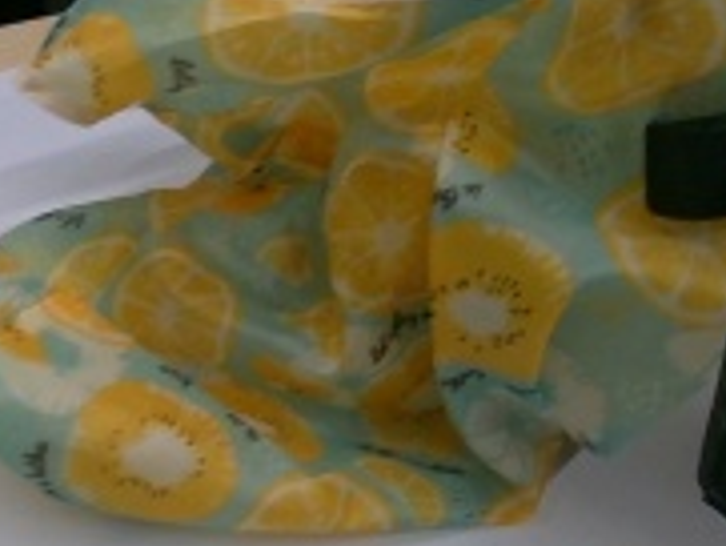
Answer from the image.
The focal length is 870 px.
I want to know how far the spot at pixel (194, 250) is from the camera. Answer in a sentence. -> The camera's distance to the spot at pixel (194, 250) comes out to 293 mm.
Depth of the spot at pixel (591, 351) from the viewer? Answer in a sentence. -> Looking through the camera, the spot at pixel (591, 351) is about 230 mm away.
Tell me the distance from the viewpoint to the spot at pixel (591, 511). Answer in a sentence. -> The depth of the spot at pixel (591, 511) is 295 mm.
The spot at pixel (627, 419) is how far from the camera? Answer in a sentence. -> The spot at pixel (627, 419) sits 239 mm from the camera.
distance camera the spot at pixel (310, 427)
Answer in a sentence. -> The z-distance from the camera to the spot at pixel (310, 427) is 273 mm.
